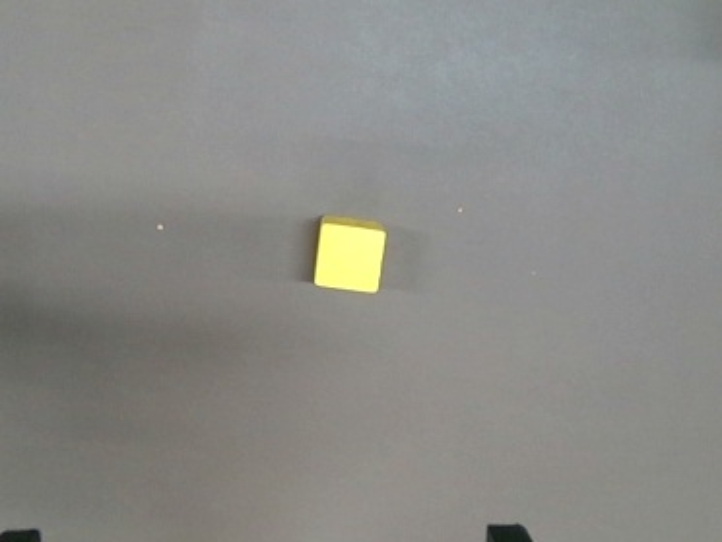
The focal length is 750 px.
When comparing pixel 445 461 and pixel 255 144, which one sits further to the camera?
pixel 445 461

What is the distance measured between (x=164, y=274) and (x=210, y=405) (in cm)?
12.0

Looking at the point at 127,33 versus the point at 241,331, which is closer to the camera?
the point at 127,33

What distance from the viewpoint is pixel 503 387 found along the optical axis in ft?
2.127

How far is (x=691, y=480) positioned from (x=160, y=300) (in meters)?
0.487

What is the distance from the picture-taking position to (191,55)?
579mm

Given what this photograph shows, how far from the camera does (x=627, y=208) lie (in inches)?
24.36

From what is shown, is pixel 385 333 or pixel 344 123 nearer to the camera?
pixel 344 123

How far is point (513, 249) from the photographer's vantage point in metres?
0.623

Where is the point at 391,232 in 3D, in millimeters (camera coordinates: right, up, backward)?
(23, 32, -616)

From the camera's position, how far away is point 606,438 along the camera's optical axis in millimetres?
662

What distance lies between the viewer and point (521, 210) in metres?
0.616

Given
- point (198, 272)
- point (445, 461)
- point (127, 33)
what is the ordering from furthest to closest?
point (445, 461) → point (198, 272) → point (127, 33)

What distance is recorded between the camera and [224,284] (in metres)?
0.620

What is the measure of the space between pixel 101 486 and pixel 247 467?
13.2 cm

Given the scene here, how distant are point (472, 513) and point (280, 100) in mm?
395

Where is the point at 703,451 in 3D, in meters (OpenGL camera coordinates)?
(0.296, -0.157, -0.667)

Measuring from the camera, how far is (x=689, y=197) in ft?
2.028

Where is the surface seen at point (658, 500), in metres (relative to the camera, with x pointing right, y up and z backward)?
(0.261, -0.202, -0.676)

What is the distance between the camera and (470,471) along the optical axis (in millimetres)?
664

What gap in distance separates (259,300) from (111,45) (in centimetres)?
23.4

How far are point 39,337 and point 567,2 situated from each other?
50.6 centimetres

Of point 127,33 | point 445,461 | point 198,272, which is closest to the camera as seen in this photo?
point 127,33
